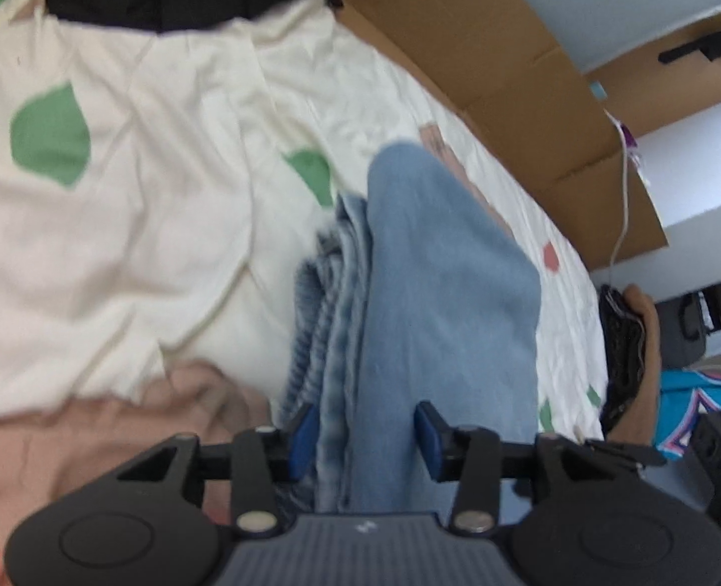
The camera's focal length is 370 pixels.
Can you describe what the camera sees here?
A black gripper with blue finger pads is reaching toward a folded piece of blue fabric lying on pale bedding with a leaf print. A pinkish-brown cloth lies at the lower left, and brown cardboard is at the upper right. More dark, brown and bright blue items are at the right edge.

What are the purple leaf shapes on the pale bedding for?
The leaf shapes on the pale fabric are mostly green, not purple, and they look like a printed decoration.

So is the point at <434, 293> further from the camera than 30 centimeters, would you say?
no

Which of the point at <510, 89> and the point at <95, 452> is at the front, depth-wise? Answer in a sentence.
Out of the point at <510, 89> and the point at <95, 452>, closest to the camera is the point at <95, 452>.

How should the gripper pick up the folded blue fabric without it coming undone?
Close the jaws gently across its folded layers so they are all held together, then lift slowly while keeping it level.

